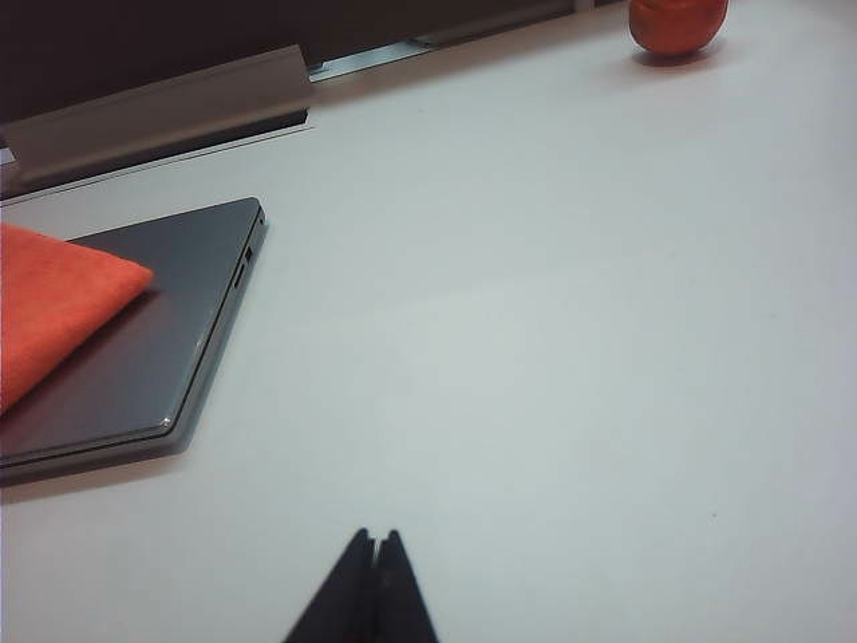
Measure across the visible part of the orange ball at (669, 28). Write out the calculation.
True size ~ 7.1 cm
Opposite edges: (630, 28), (719, 28)
Size in pixels = 719 - 630 = 89 px
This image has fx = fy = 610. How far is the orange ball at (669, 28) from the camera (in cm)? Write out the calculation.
Distance = focal length * true size / size in pixels = 610 * 7.1 / 89 = 48.7 cm
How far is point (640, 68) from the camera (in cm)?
52.9
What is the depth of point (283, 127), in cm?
63.4
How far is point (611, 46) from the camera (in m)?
0.592
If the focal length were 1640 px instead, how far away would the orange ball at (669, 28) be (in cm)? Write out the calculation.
Distance = focal length * true size / size in pixels = 1640 * 7.1 / 89 = 130.8 cm
